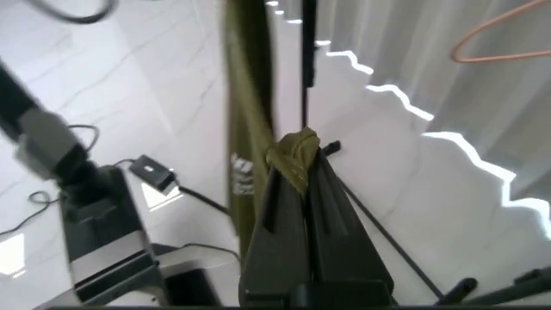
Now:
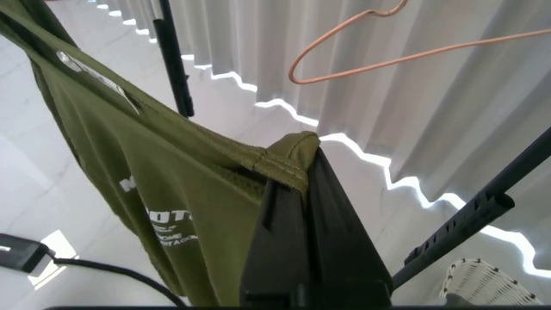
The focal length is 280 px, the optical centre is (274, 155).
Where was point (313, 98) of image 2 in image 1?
[434, 88]
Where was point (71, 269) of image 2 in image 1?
[188, 197]
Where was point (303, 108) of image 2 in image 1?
[419, 98]
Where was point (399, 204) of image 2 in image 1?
[515, 226]
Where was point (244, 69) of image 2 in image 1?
[363, 50]
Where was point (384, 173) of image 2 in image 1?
[502, 187]
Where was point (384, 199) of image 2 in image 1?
[495, 216]
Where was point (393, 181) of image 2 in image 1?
[512, 198]
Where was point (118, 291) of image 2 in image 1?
[218, 225]
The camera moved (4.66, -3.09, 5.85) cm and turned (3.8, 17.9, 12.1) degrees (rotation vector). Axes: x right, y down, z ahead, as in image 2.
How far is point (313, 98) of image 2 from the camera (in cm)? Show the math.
Same point in image 1: (434, 88)
Lens distortion: small
Without the rotation = (434, 88) rotated by (-3.8, -17.9, -12.1) degrees = (319, 94)
Parallax in x = 319 - 313 = 6 px, too small to triangulate
Estimated depth ≈ 142.0 cm
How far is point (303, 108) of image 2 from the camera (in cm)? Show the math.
Same point in image 1: (419, 98)
Lens distortion: small
Without the rotation = (419, 98) rotated by (-3.8, -17.9, -12.1) degrees = (309, 104)
Parallax in x = 309 - 303 = 6 px, too small to triangulate
Estimated depth ≈ 151.1 cm
